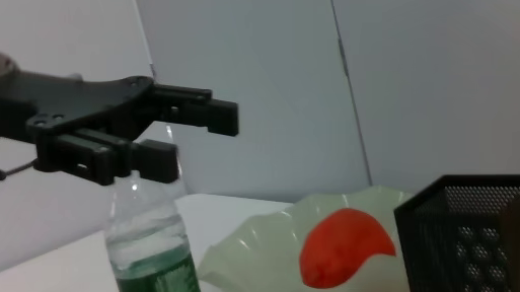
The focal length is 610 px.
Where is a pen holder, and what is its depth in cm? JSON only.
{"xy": [479, 256], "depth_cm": 36.5}
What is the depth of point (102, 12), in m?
0.96
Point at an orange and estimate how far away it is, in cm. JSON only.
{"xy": [344, 245], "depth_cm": 50.2}
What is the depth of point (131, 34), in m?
0.99
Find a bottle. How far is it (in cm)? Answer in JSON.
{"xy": [154, 276], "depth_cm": 46.1}
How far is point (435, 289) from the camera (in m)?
0.39
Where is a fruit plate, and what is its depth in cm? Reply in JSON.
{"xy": [255, 266], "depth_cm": 59.0}
